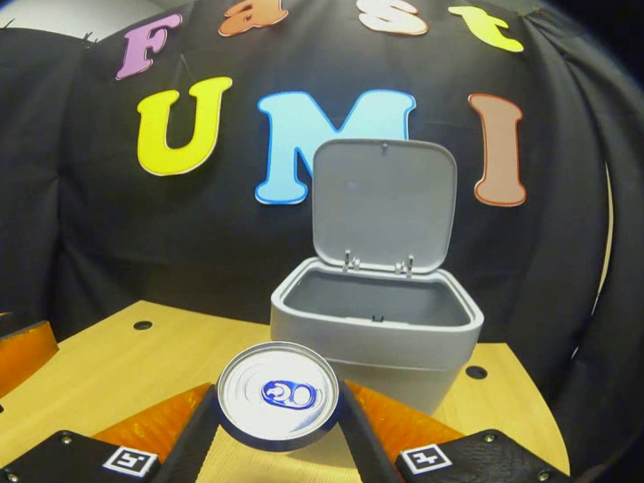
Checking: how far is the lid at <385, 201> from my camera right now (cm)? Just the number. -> 39.0
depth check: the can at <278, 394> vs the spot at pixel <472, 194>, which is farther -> spot at pixel <472, 194>
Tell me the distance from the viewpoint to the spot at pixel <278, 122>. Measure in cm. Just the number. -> 60.2
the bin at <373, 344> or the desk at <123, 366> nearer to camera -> bin
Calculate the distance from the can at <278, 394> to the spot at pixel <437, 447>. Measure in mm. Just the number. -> 82
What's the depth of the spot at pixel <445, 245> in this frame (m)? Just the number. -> 0.392
